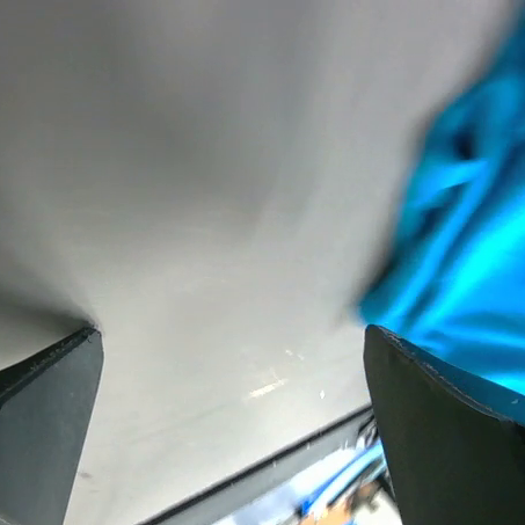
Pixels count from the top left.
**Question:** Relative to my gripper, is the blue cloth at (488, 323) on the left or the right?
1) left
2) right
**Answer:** 2)

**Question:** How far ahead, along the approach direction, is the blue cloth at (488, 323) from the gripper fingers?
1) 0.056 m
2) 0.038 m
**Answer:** 1)

